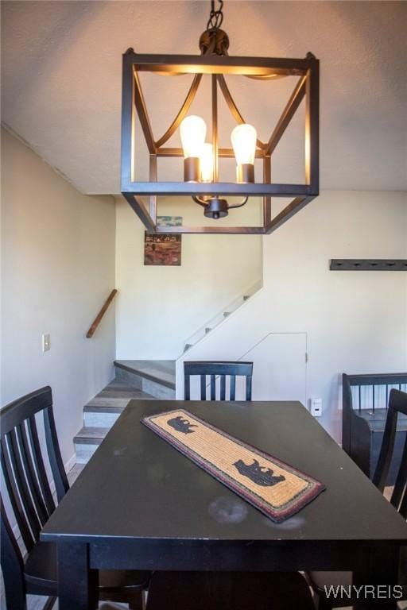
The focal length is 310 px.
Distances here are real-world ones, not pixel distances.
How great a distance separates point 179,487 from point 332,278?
231 centimetres

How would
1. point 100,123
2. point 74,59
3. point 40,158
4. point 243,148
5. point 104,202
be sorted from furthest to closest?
point 104,202
point 40,158
point 100,123
point 74,59
point 243,148

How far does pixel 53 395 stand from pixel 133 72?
85.6 inches

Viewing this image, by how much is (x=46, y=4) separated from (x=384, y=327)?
3.03 metres

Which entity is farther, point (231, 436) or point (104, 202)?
point (104, 202)

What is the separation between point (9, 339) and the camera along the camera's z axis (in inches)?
69.2

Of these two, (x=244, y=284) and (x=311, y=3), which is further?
(x=244, y=284)

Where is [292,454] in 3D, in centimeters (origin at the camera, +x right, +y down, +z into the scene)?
(35, 59, 121)

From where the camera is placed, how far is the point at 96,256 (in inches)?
124

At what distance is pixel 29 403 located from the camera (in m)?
1.23

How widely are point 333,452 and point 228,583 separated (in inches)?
23.4

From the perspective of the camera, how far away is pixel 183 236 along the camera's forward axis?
12.5 feet

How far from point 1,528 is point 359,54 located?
212cm

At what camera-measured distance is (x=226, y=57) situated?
31.5 inches

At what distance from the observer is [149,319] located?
3807 mm

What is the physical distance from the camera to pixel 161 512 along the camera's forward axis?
874 millimetres

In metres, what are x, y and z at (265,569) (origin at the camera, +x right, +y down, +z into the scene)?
(0.16, 0.70, 0.80)

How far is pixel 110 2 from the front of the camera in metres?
1.00

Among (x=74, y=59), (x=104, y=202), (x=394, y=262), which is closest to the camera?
(x=74, y=59)

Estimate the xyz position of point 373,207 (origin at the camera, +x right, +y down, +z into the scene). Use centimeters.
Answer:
(153, -88, 275)

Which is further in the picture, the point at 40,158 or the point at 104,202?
the point at 104,202

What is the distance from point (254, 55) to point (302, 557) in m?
1.73

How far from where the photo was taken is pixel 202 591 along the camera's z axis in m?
0.96
